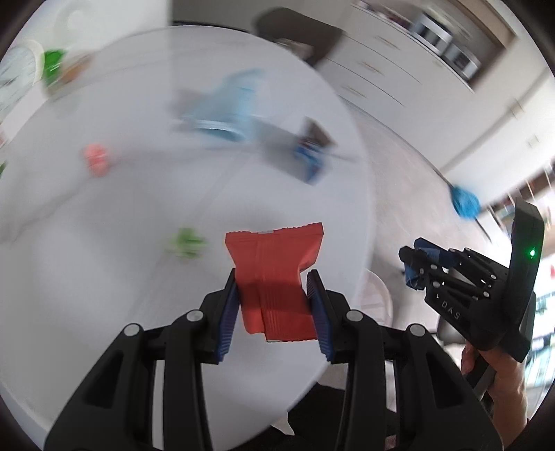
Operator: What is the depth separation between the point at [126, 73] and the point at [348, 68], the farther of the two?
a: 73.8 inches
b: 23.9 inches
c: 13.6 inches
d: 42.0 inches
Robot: d
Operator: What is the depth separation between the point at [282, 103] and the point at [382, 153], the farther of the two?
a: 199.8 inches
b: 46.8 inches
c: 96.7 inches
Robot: b
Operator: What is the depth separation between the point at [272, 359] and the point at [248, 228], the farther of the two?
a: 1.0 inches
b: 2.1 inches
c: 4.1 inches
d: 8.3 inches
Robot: b
